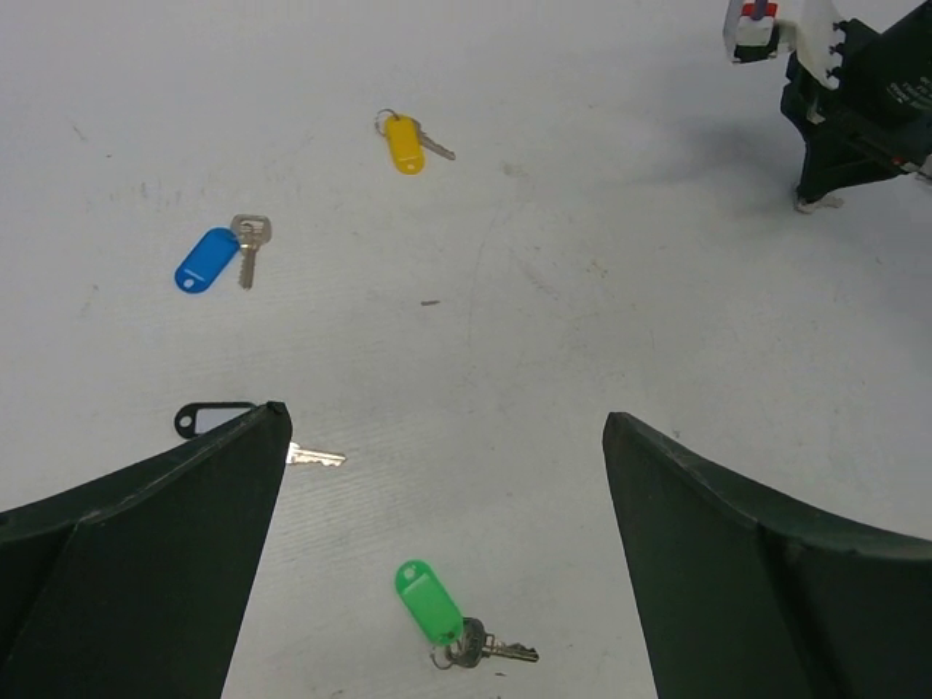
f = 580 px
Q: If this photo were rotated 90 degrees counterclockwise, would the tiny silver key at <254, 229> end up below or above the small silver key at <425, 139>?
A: below
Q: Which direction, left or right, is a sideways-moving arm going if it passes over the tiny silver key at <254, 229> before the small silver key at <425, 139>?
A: right
